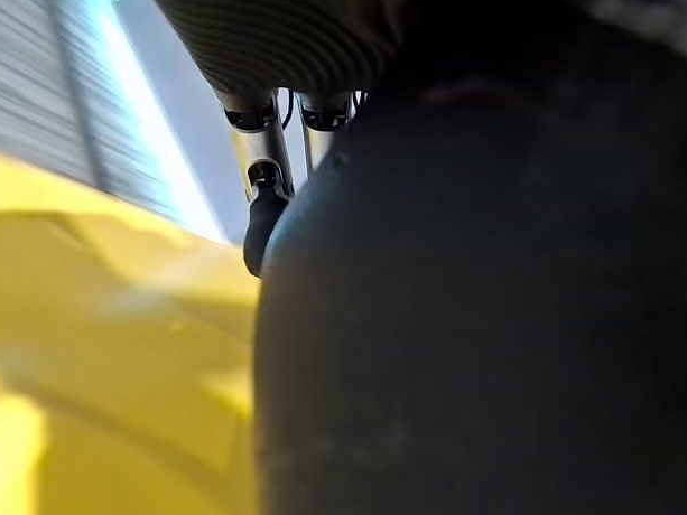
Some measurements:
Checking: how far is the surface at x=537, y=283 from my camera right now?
That's 4.7 centimeters.
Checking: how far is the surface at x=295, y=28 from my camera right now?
That's 6.9 centimeters.
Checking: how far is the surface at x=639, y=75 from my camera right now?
That's 4.9 centimeters.
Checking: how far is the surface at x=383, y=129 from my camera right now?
That's 6.5 centimeters.
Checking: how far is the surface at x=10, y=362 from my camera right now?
That's 16.2 centimeters.
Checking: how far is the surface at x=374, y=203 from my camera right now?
That's 6.1 centimeters.
